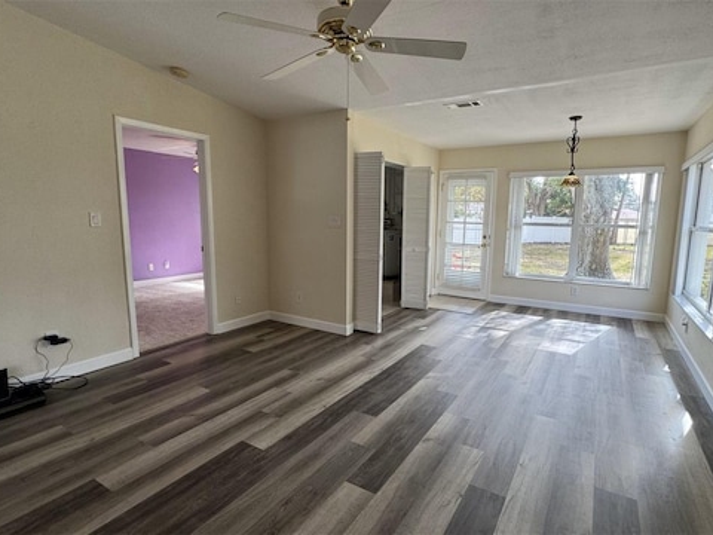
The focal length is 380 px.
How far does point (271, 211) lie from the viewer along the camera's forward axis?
16.1 feet

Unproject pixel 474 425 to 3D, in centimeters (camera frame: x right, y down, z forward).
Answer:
(80, 106, 252)

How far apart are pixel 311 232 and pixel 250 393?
2105 mm

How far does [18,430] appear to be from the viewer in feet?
8.48

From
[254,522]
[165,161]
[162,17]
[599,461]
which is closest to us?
[254,522]

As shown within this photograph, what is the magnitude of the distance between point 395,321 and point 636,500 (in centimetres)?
338

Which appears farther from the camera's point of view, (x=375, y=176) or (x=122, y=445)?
(x=375, y=176)

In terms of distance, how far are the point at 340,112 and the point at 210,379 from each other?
2.97 m

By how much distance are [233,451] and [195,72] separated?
3.23m

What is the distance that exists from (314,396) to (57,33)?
3.37 metres

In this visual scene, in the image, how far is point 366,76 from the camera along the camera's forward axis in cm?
233

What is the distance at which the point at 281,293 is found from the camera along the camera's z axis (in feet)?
16.4

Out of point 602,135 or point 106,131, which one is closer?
point 106,131

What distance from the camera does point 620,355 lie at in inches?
144

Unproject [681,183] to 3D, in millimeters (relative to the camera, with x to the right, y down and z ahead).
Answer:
(4076, -1054, 4519)

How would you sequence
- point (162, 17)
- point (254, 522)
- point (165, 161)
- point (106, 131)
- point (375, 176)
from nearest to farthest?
point (254, 522) → point (162, 17) → point (106, 131) → point (375, 176) → point (165, 161)

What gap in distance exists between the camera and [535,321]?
193 inches

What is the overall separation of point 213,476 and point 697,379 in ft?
12.4

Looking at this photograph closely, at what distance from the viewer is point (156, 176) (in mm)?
7454

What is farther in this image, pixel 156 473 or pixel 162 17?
pixel 162 17

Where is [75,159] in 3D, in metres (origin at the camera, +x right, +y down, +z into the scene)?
(-2.25, -0.87, 3.26)

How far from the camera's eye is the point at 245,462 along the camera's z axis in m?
2.20

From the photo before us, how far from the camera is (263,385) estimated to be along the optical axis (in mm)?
3172
